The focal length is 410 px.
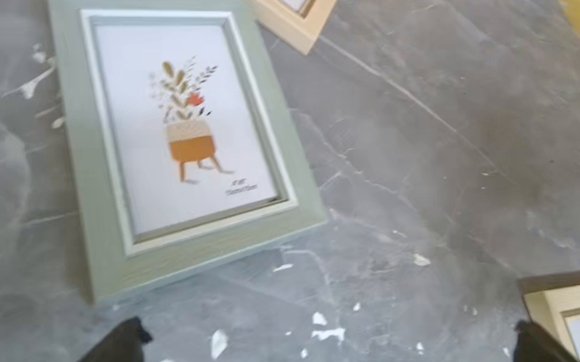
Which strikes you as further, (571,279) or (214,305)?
(571,279)

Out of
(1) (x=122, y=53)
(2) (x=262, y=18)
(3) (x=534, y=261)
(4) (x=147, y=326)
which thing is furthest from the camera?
(3) (x=534, y=261)

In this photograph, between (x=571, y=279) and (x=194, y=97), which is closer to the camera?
(x=194, y=97)

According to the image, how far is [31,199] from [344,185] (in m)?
0.206

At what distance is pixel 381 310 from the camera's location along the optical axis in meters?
0.306

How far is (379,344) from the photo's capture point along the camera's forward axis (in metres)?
0.297

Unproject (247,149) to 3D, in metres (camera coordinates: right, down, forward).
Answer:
(-0.030, -0.023, 0.298)

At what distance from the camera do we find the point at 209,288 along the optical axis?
264 millimetres

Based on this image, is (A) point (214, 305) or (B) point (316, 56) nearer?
(A) point (214, 305)

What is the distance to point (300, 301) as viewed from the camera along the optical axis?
0.932 ft

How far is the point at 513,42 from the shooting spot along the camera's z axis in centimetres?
54.3

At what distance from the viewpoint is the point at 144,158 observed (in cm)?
26.5

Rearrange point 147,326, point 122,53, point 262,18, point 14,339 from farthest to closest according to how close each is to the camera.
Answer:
point 262,18 > point 122,53 > point 147,326 > point 14,339

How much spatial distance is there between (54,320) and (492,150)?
1.317 ft

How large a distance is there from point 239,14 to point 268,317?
21.5 centimetres

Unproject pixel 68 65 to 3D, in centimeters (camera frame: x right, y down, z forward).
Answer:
(-13.6, -6.9, 25.9)

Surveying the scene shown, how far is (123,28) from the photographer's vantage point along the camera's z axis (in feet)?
0.942

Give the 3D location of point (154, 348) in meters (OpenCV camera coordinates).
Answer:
(-0.071, 0.081, 0.241)

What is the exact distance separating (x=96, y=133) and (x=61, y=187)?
0.111ft

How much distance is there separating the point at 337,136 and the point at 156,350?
19.2 centimetres

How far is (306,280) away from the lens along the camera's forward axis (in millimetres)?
290

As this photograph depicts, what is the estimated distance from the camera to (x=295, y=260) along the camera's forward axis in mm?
292

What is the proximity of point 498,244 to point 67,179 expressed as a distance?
0.349 metres
